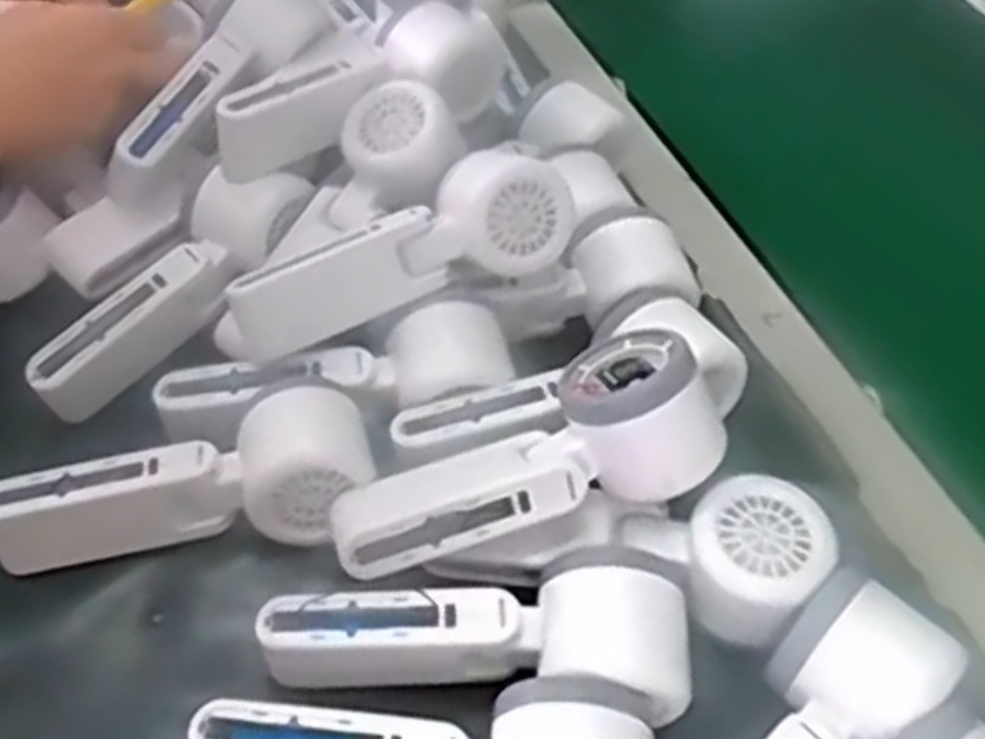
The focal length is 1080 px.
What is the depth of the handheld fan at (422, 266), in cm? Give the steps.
Opposite edges: (228, 306), (572, 194)
Real size ≈ 17.6 cm
Size in pixels = √((572 - 228)² + (306 - 194)²) = 362 px
Distance = focal length · real size / size in pixels = 1080 · 17.6 / 362 = 52.5 cm
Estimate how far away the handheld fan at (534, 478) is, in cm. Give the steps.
Opposite edges: (333, 538), (712, 396)
Real size ≈ 16.7 cm
Size in pixels = √((712 - 333)² + (538 - 396)²) = 405 px
Distance = focal length · real size / size in pixels = 1080 · 16.7 / 405 = 44.5 cm
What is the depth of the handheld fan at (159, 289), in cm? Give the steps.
Opposite edges: (290, 173), (56, 416)
Real size ≈ 16.9 cm
Size in pixels = √((290 - 56)² + (416 - 173)²) = 337 px
Distance = focal length · real size / size in pixels = 1080 · 16.9 / 337 = 54.2 cm
